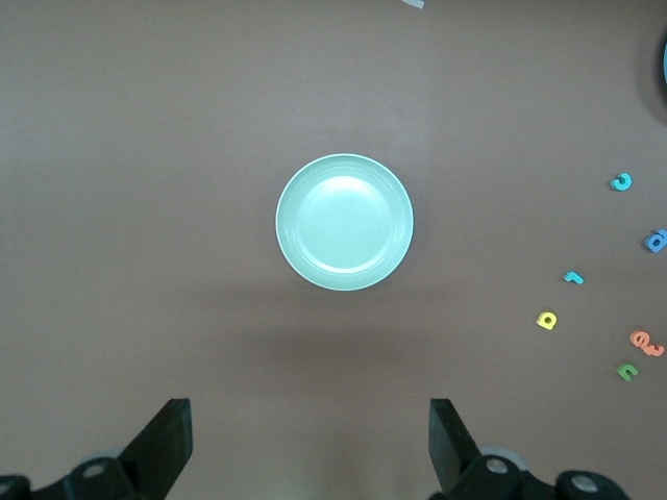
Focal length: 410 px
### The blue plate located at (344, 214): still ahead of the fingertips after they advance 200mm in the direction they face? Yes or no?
Yes.

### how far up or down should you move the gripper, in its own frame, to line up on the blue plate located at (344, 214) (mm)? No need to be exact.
84mm up.

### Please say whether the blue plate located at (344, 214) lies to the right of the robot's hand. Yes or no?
Yes.

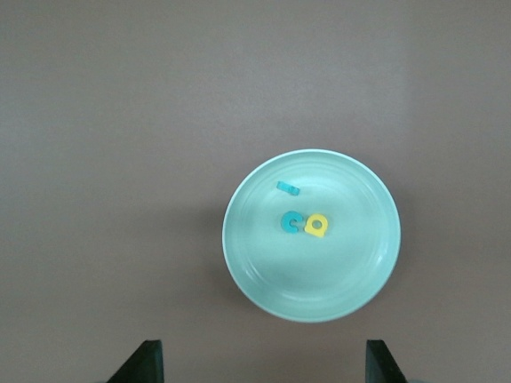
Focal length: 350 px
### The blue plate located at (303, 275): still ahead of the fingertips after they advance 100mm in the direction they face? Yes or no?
Yes.

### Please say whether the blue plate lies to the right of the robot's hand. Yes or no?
Yes.

